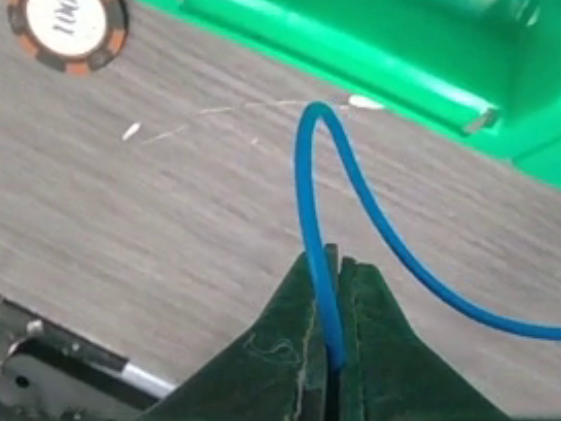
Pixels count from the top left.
Find the distance between the spot at pixel (252, 263) and the camera. No need to be exact. Write numbers in words.
Answer:
thirty-four centimetres
Which one's nearer, the spot at pixel (526, 230) or the spot at pixel (547, 139)?
Answer:
the spot at pixel (547, 139)
Depth of the spot at pixel (44, 164) from the viewer? No need to be exact. Write numbers in words.
Answer:
thirty-three centimetres
What's the distance to the spot at pixel (390, 384) from the camera position? No need to be exact. Write numbers in words.
Answer:
nine centimetres
